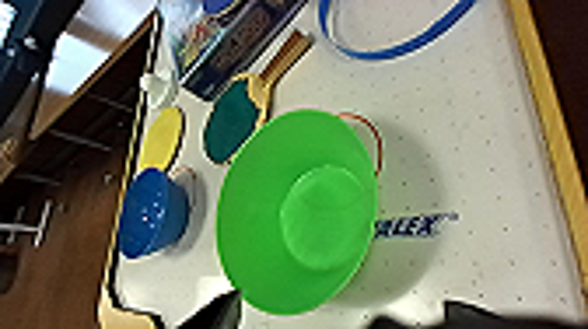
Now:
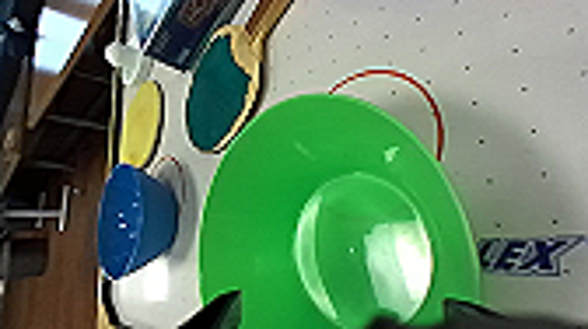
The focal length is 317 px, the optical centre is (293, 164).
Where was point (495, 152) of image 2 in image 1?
[409, 167]
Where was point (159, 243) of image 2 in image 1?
[173, 233]
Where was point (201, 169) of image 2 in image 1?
[213, 177]
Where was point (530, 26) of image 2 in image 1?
[430, 96]
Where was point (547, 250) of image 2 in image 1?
[429, 222]
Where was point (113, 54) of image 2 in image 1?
[147, 83]
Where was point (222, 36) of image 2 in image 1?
[241, 79]
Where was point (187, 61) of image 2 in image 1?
[211, 93]
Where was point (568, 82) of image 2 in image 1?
[446, 129]
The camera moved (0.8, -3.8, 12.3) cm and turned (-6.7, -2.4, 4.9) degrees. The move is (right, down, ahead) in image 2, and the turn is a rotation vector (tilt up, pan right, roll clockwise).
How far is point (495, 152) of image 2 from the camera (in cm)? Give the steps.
Match in image 1: (409, 167)
Lens distortion: small
With the camera's turn undone = (409, 167) rotated by (6.7, 2.4, -4.9) degrees = (423, 119)
Disparity in x = 423 - 495 = -72 px
Pixels from centre = 423 - 293 = 130 px
Depth = (focal length * move right - pixels from centre * move ahead) / disparity = (317 * 0.8 - 130 * 12.3) / (-72) = (253.6 - 1599) / (-72) = -1345.4 / (-72) = 18.7 cm
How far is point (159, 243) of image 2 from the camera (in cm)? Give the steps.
Match in image 1: (173, 233)
Lens distortion: small
With the camera's turn undone = (173, 233) rotated by (6.7, 2.4, -4.9) degrees = (195, 203)
Disparity in y = 203 - 243 = -40 px
Pixels from centre = 203 - 164 = 39 px
Depth = (focal length * move down - pixels from centre * move ahead) / disparity = (317 * (-3.8) - 39 * 12.3) / (-40) = (-1204.6 - 479.7) / (-40) = -1684.3 / (-40) = 42.1 cm
